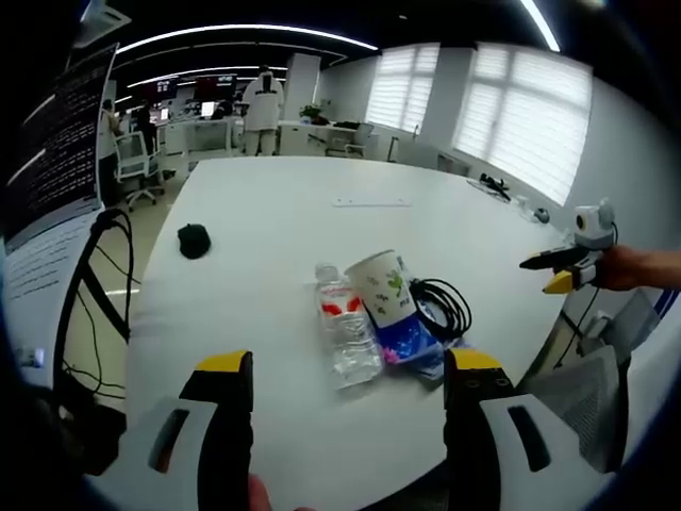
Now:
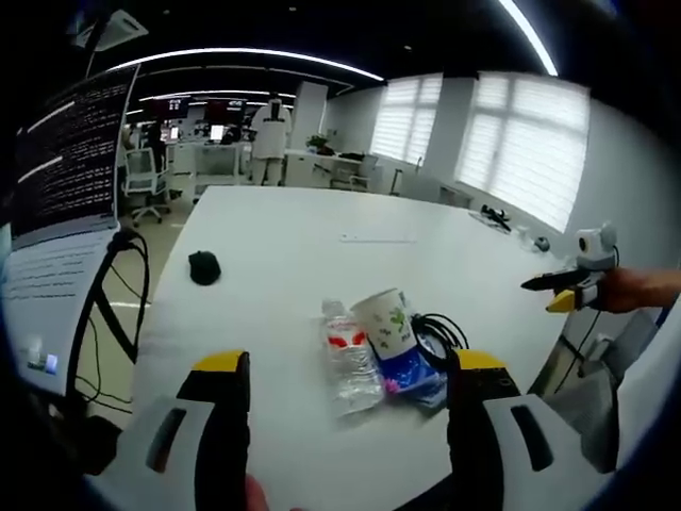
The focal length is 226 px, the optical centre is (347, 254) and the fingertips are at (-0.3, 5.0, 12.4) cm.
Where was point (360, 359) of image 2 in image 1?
[356, 327]
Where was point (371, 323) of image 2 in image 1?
[367, 287]
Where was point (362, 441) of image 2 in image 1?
[361, 416]
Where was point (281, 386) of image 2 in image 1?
[275, 359]
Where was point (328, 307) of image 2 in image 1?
[321, 272]
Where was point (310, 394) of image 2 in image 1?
[305, 366]
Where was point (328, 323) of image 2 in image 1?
[321, 288]
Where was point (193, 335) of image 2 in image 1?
[184, 312]
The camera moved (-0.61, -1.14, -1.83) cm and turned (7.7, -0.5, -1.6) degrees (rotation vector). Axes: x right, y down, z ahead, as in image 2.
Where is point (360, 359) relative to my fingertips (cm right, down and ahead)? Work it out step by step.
In image 1: (356, 327)
Lens distortion: small
Without the rotation = (356, 327) rotated by (-7.7, 0.5, 1.6) degrees = (356, 363)
Shift in x = 356 − 360 = -4 px, too small to triangulate
Estimated depth ≈ 25.3 cm
Right of the camera ≈ 1.6 cm
Down from the camera ≈ 12.7 cm
From the fingertips = (right, down, depth) − fingertips = (1.6, 12.7, 25.3) − (-0.3, 5.0, 12.4) = (1.9, 7.7, 12.9) cm
Between the fingers? no
